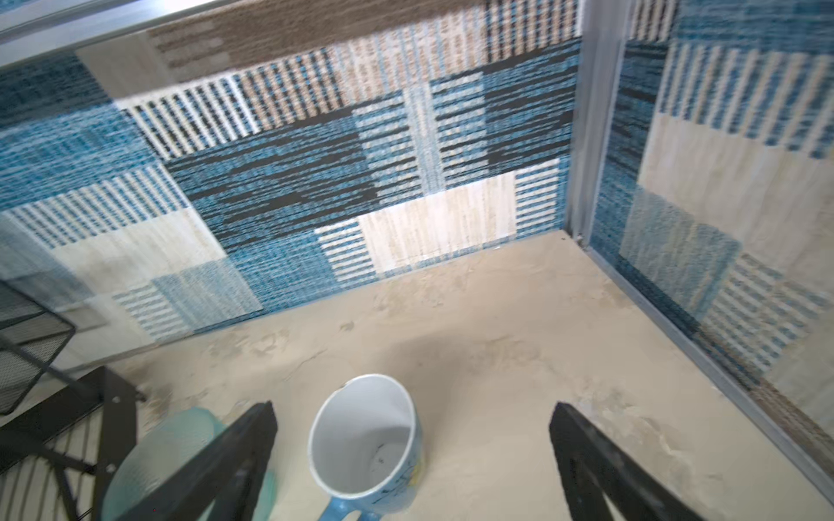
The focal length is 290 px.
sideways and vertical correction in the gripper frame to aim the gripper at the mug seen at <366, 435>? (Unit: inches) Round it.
left: 2 and down: 7
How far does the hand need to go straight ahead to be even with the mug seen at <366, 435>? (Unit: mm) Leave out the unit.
119
